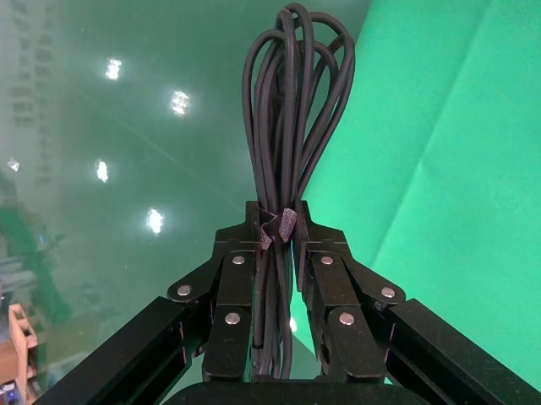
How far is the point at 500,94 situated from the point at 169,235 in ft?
1.791

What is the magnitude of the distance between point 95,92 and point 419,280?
0.729 m

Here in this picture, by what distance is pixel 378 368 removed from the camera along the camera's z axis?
3.17 inches

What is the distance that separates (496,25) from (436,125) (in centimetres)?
9.3

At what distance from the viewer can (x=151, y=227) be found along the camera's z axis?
28.04 inches

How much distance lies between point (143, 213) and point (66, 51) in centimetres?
45.0

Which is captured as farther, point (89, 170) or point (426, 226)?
point (89, 170)

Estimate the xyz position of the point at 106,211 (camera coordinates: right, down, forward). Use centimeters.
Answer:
(-37.5, 2.0, 82.7)

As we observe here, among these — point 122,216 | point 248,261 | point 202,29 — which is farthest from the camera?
point 122,216

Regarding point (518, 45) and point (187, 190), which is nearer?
point (518, 45)

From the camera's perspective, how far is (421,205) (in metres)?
0.382

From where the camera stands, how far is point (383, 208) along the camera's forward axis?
0.409 m

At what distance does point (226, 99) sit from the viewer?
1.733 feet

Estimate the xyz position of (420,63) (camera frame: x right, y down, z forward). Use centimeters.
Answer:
(14.5, -13.5, 36.2)

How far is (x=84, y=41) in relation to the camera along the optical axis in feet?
2.546

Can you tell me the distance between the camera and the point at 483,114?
33.6 cm

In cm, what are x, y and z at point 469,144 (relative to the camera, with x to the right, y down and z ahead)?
(18.4, -5.4, 34.7)

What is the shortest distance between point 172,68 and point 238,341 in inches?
23.17

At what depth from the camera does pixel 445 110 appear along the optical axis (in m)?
0.355

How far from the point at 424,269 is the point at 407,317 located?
0.320 meters

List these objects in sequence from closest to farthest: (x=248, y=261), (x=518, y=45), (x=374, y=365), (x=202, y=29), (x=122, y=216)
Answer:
(x=374, y=365)
(x=248, y=261)
(x=518, y=45)
(x=202, y=29)
(x=122, y=216)

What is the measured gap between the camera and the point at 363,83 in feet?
1.312

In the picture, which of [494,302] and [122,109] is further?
[122,109]
